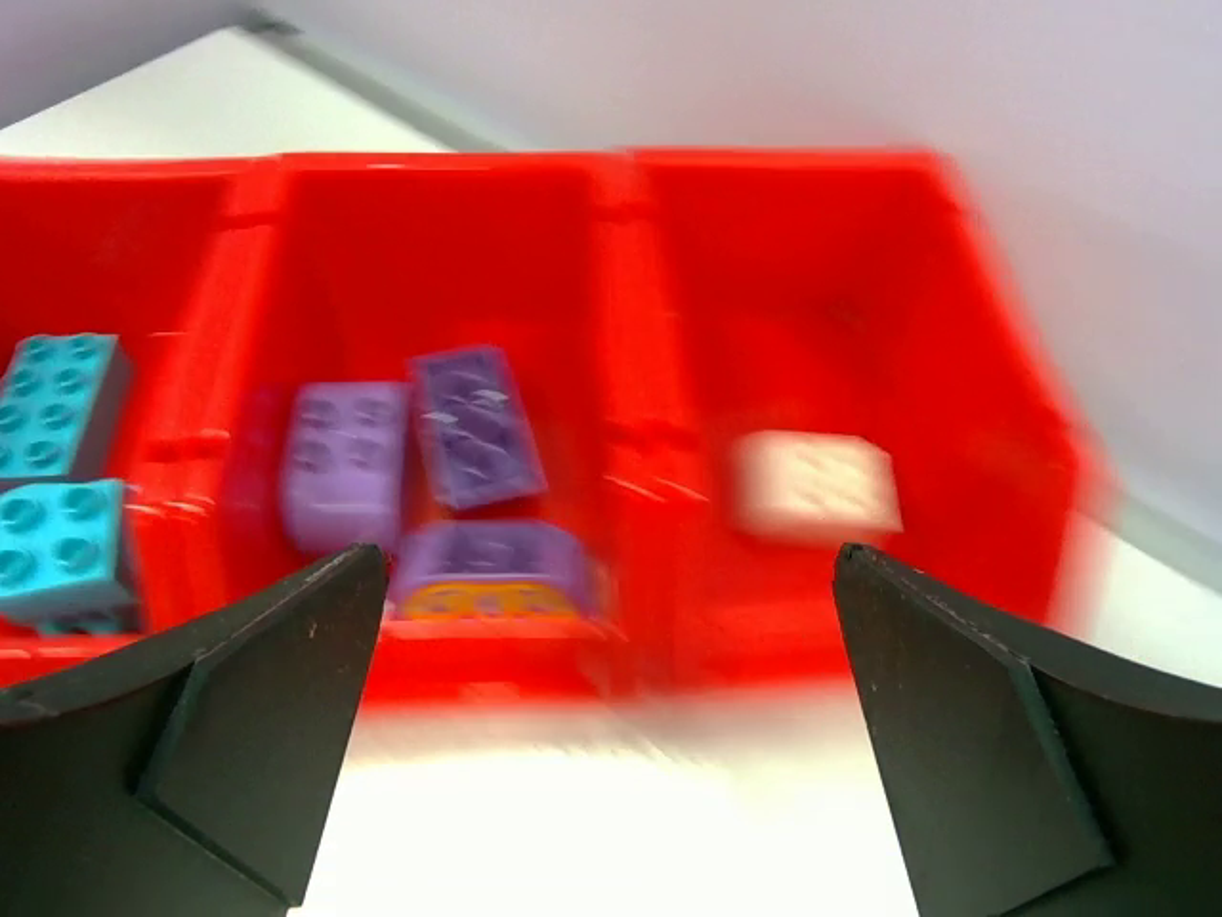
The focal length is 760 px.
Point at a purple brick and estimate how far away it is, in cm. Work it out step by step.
Location: (340, 478)
Edges: (283, 468), (403, 468)
Size in the image = 403 − 283 = 120 px
Real size ≈ 3.7 cm
Distance from the camera = focal length × real size / size in the image = 760 × 3.7 / 120 = 23.4 cm
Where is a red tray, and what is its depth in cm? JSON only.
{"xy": [690, 300], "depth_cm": 31.4}
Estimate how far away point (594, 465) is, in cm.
28.1
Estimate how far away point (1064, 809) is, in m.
0.073
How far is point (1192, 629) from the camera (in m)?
0.263
